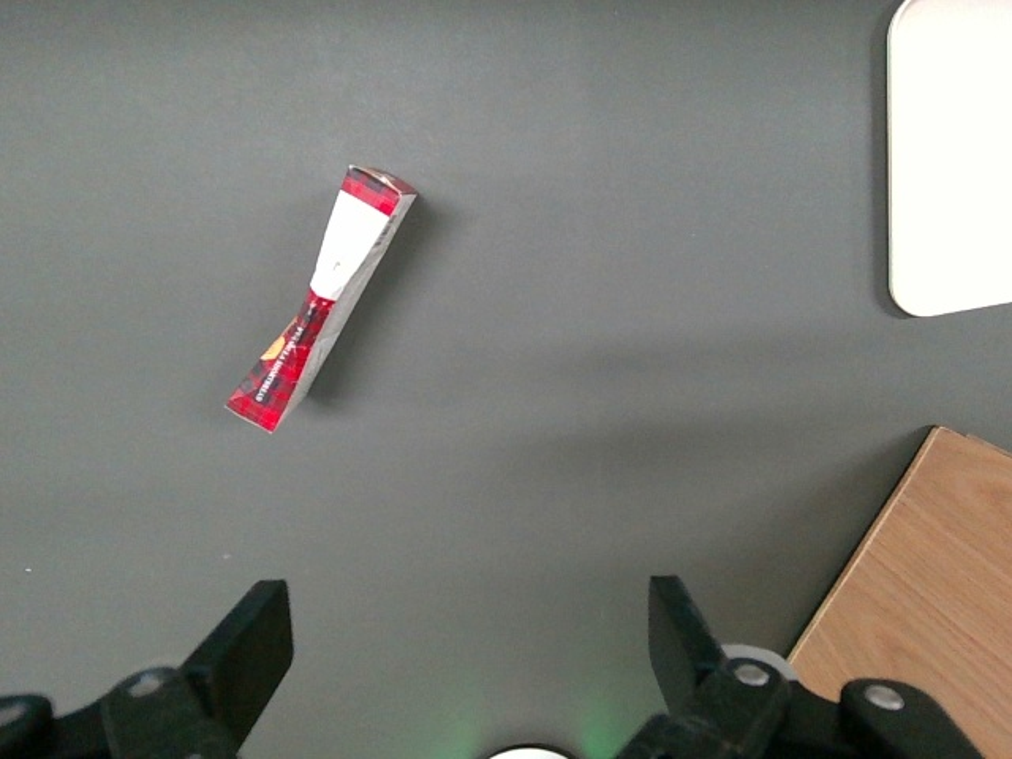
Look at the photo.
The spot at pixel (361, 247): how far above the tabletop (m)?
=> 0.106 m
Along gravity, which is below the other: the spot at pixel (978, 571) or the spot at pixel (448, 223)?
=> the spot at pixel (448, 223)
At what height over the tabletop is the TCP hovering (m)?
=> 0.409 m
